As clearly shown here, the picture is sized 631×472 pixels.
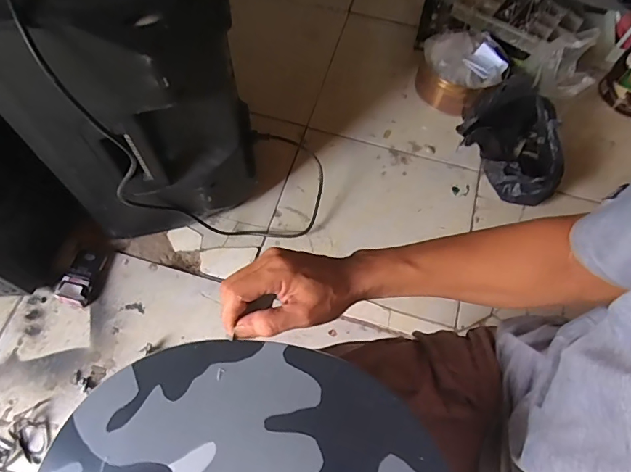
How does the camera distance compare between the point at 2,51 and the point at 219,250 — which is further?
the point at 219,250

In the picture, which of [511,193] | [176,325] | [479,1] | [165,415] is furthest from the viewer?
[479,1]

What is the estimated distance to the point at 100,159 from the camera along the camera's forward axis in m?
0.633

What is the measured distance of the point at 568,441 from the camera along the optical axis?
295mm

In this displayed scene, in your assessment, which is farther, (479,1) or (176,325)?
(479,1)

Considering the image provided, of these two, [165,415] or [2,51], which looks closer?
[165,415]

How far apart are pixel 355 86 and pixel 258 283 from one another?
2.743ft

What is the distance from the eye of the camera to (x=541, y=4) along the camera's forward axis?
1051 millimetres

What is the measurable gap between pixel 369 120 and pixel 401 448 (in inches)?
32.56

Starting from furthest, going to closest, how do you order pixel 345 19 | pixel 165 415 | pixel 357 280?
pixel 345 19, pixel 357 280, pixel 165 415

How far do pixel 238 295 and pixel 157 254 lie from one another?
0.547m

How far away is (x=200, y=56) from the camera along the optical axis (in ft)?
1.798

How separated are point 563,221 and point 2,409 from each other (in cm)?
86.9

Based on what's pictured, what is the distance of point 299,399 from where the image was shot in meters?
0.349

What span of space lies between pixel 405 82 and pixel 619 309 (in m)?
0.882

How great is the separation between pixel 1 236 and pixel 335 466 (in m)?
0.657

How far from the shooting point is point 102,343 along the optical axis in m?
0.777

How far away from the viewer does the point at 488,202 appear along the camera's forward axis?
932 millimetres

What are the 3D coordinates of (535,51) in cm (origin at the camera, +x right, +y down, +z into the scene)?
(48.3, -40.7, 98.3)

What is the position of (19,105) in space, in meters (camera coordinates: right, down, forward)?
(-0.350, -0.155, 0.514)

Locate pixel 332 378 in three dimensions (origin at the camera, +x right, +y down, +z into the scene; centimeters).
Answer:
(1.4, 11.7, 35.8)

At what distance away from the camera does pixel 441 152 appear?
0.981m

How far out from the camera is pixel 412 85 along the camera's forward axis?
1.049 m
